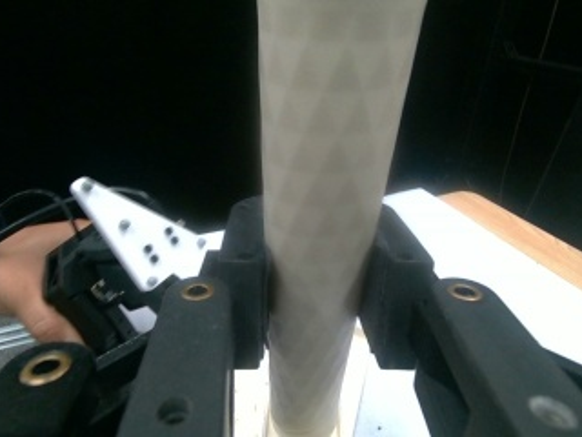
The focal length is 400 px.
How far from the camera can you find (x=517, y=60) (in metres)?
1.186

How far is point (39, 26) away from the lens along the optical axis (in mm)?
682

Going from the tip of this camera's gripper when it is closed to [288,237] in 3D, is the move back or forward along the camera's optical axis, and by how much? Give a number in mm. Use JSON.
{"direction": "back", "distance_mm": 34}

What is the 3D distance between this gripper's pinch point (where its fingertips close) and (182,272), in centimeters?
14.7

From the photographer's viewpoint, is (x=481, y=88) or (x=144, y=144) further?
(x=481, y=88)

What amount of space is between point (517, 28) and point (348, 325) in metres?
1.462

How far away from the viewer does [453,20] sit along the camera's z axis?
1.201 meters

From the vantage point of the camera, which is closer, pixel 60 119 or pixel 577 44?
pixel 60 119

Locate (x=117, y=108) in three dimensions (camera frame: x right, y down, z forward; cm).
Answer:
(-35.7, -22.6, 79.7)

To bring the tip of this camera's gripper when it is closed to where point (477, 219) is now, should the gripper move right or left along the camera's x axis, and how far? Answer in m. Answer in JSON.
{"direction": "right", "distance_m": 0.252}

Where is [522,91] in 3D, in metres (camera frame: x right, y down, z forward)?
(0.718, -0.392, 1.243)

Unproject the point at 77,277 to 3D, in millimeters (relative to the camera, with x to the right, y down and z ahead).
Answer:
(-130, 36, 236)

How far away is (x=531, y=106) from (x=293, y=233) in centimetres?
142.4

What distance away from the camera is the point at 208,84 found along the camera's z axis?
2.759 ft

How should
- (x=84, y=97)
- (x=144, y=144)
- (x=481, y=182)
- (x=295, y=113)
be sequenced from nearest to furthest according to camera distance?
(x=295, y=113) → (x=84, y=97) → (x=144, y=144) → (x=481, y=182)

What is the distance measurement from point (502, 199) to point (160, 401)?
1.565 m

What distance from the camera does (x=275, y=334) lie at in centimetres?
9.8

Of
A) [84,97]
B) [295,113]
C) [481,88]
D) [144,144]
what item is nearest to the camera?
[295,113]

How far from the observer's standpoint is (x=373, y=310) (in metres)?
0.084

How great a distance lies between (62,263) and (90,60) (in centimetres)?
64.7

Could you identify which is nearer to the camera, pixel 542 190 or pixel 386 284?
pixel 386 284

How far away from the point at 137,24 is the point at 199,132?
0.243m

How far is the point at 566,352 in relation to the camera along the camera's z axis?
1.109 ft

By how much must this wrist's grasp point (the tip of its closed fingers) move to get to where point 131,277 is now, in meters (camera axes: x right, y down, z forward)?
(-0.093, 0.026, 0.102)

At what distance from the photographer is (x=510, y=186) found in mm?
1378

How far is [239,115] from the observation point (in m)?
0.901
